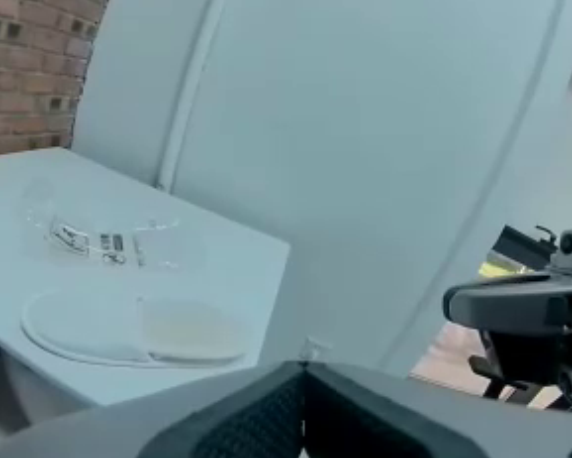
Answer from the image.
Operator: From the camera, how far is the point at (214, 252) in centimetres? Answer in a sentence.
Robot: It's 63.2 centimeters away.
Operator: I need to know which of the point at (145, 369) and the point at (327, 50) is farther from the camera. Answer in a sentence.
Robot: The point at (327, 50) sits farther back.
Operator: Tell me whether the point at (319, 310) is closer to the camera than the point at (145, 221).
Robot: no
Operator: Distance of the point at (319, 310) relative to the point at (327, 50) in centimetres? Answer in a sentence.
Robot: It comes to 77.7 centimeters.
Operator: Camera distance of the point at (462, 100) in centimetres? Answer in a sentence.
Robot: I'd say 70.2 centimeters.
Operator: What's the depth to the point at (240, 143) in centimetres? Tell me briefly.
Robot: About 83.1 centimeters from the camera.
